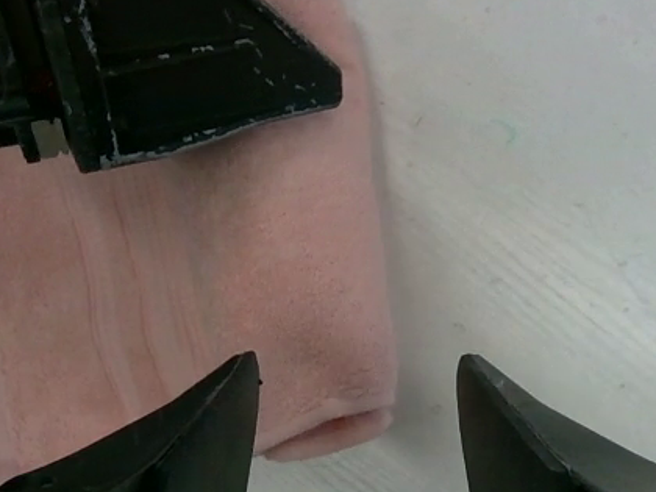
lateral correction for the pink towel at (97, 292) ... left
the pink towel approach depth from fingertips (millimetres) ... 89
